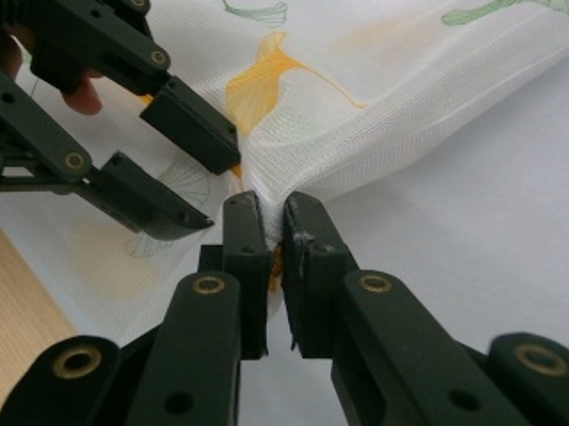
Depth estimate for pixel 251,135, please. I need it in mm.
124 mm
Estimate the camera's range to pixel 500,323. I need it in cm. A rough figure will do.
15 cm
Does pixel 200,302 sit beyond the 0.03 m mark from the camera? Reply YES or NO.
YES
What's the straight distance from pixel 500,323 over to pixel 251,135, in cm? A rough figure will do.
11 cm
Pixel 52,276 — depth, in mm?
172 mm
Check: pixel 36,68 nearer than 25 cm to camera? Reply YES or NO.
YES
